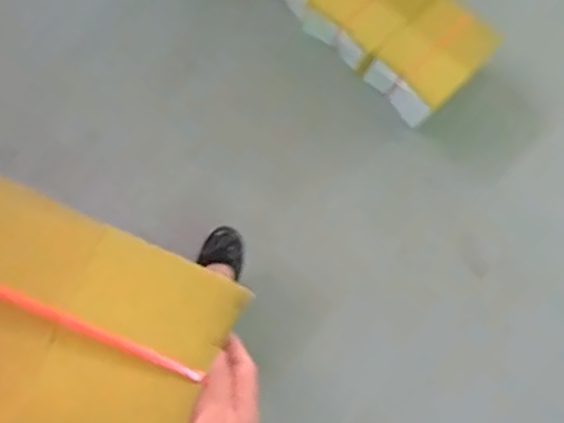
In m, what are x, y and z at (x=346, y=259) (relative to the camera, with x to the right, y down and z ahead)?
(0.131, 0.100, 1.394)

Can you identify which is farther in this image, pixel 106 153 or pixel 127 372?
pixel 106 153

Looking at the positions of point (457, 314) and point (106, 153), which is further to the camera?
point (457, 314)

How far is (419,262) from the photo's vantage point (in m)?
1.406

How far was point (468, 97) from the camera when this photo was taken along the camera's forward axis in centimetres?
132.3

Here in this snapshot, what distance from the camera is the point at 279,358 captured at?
1362 millimetres

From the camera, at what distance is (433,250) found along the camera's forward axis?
4.611ft

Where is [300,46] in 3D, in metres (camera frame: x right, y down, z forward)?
(0.034, -0.336, 1.306)

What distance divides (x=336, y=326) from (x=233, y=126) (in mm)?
474

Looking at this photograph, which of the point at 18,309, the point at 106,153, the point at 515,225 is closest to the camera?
the point at 18,309

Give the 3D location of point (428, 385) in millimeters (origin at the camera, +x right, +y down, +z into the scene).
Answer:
(292, 352, 1364)

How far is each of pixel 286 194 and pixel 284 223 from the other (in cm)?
6.2

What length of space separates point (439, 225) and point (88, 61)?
32.14 inches

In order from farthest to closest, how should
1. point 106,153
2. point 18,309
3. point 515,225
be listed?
point 515,225, point 106,153, point 18,309

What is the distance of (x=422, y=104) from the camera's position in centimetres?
130.5

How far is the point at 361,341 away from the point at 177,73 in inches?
26.86

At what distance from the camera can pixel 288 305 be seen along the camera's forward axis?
1.369 m

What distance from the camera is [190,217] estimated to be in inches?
50.81

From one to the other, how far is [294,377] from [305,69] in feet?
2.095

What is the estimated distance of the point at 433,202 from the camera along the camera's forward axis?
1392 mm

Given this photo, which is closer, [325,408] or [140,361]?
[140,361]

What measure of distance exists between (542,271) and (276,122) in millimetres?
619

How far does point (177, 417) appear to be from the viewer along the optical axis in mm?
417
